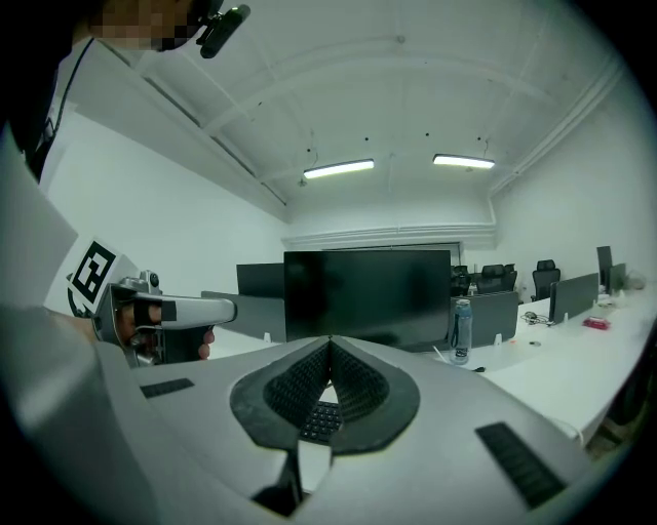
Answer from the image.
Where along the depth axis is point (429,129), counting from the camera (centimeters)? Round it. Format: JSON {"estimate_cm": 190}
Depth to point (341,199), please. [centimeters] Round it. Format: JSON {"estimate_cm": 368}
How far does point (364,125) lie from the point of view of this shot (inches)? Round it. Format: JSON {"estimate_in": 80}
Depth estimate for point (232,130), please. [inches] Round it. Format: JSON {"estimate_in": 76}
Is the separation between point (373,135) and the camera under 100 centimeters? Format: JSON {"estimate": false}
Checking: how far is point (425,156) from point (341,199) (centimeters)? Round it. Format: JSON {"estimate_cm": 210}
